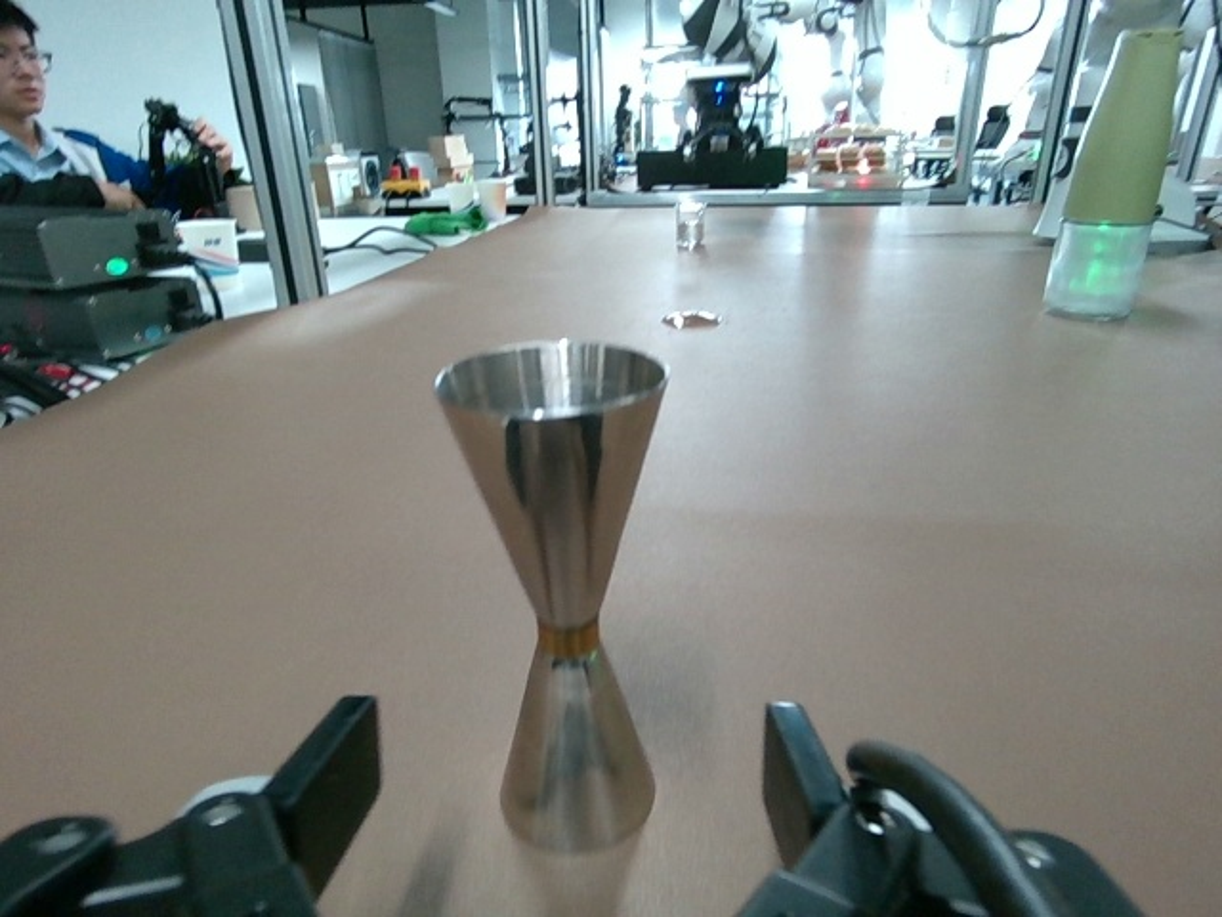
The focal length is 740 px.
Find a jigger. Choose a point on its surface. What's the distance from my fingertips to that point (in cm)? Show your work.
Where the fingertips would meet: pixel (570, 747), depth ~ 16.4 cm
Jigger: pixel (548, 419), depth ~ 13.0 cm
Forward = object depth - fingertip depth = 13.0 - 16.4 = -3.4 cm
Right of the fingertips ~ -0.2 cm
Down from the fingertips ~ -7.1 cm
Straight-line distance = sqrt(forward**2 + right**2 + down**2) = sqrt((-3.4)**2 + (-0.2)**2 + (-7.1)**2) = 7.9 cm
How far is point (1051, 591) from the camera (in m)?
0.28
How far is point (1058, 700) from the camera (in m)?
0.23
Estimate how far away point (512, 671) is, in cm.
24.7
